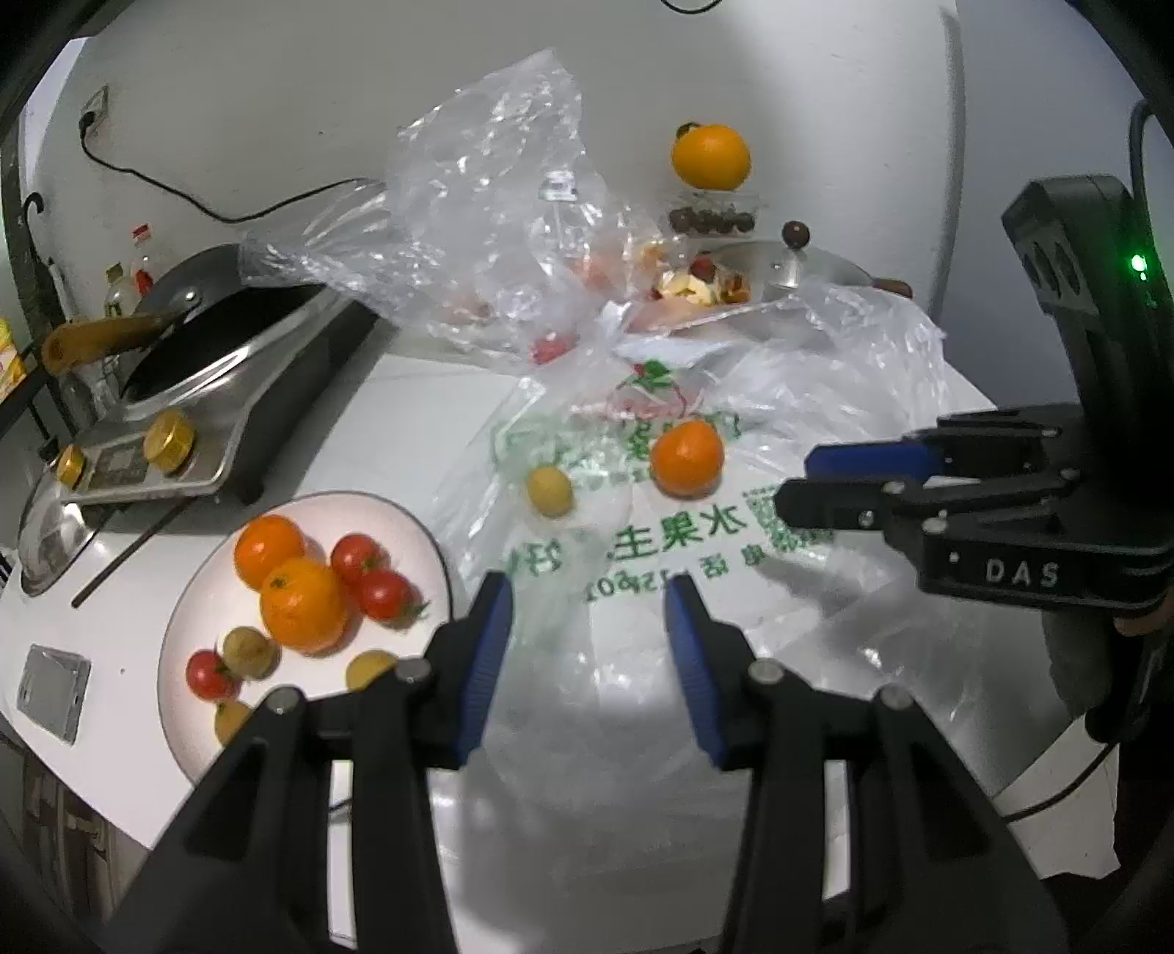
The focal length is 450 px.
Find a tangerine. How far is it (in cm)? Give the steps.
Location: (688, 457)
Opposite edges: (687, 420), (687, 500)
Apparent size = 500 - 420 = 80 px
Actual size ~ 4.3 cm
Distance = focal length * actual size / apparent size = 450 * 4.3 / 80 = 24.2 cm
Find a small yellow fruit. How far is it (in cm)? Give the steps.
Location: (549, 490)
Opposite edges: (543, 466), (556, 518)
Apparent size = sqrt((556 - 543)**2 + (518 - 466)**2) = 54 px
Actual size ~ 2.8 cm
Distance = focal length * actual size / apparent size = 450 * 2.8 / 54 = 23.3 cm
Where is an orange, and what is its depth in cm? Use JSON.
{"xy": [710, 156], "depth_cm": 41.0}
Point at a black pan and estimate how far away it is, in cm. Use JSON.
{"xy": [221, 346], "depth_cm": 28.9}
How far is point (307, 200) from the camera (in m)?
0.37
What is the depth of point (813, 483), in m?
0.14
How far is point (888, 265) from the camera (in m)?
0.62
